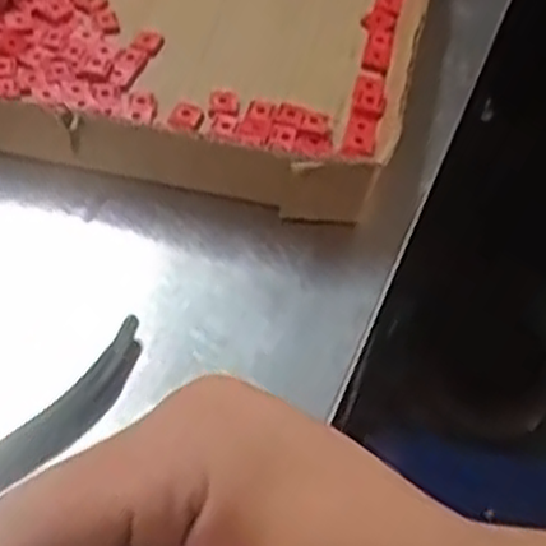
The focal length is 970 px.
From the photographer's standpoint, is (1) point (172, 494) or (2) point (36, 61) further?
(2) point (36, 61)

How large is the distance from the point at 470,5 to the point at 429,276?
2.186ft

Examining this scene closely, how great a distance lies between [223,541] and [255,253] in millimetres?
232

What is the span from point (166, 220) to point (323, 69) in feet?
0.401

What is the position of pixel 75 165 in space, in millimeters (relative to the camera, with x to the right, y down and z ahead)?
(-83, -46, 407)

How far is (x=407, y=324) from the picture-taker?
49.38 inches

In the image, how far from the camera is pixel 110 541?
174mm

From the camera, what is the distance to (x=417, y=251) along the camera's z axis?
1152mm

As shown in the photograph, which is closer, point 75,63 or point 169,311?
point 169,311

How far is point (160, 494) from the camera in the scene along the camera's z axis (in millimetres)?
174

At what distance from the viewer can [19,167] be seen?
41.5 centimetres

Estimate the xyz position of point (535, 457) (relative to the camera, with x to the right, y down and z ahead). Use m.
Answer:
(0.238, 0.170, 0.918)

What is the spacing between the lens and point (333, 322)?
384 mm

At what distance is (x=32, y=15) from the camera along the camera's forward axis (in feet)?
1.542

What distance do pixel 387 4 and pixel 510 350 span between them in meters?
0.707

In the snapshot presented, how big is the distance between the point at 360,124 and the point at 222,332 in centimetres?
12.6

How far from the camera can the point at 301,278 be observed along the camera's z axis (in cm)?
39.8

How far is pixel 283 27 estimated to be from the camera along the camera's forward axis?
1.647 feet

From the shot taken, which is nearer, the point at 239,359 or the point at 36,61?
the point at 239,359

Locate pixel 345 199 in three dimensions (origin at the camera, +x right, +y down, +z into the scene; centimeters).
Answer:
(2.8, -2.9, 40.2)

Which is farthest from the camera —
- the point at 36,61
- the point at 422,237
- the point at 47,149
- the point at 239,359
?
the point at 422,237

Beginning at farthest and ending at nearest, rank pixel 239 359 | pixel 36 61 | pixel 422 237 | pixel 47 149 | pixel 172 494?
pixel 422 237
pixel 36 61
pixel 47 149
pixel 239 359
pixel 172 494

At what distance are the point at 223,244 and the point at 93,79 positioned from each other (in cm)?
11.2
